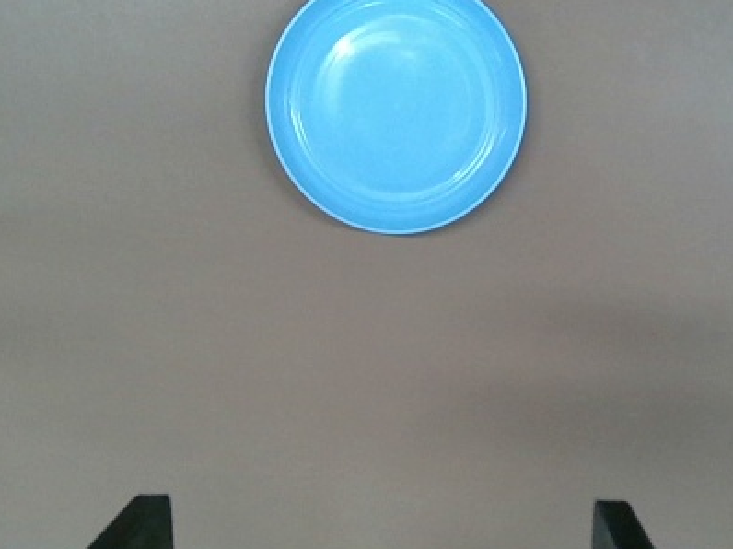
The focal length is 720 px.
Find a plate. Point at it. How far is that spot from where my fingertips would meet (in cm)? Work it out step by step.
Where the fingertips would meet: at (388, 513), depth ≈ 16.4 cm
Plate: at (396, 80), depth ≈ 55.7 cm
Ahead = object depth - fingertip depth = 55.7 - 16.4 = 39.3 cm
Right of the fingertips ≈ -1.9 cm
Down from the fingertips ≈ -19.5 cm
Distance = √(ahead² + right² + down²) = √(39.3² + (-1.9)² + (-19.5)²) = 43.9 cm
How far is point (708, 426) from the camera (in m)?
0.642
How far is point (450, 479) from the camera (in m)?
0.638
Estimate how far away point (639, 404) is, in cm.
63.4
